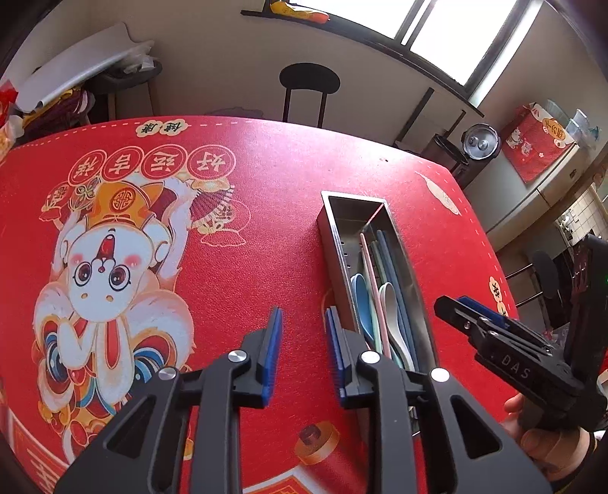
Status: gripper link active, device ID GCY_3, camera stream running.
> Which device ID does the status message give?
The device ID is GCY_3.
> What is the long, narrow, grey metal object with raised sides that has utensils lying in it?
It is a metal utensil tray.
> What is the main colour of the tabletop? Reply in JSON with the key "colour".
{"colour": "red"}
> What's the z-distance of the tray @ (330, 227) from the camera?
About 0.244 m from the camera.
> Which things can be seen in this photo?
There is a red patterned table, a long metal tray holding spoons and other utensils, black chairs, a window, a pot, and a hand holding a black gripper.
> Between the point @ (480, 142) and the black stool @ (309, 82), what's the distance?
They're about 1.123 m apart.
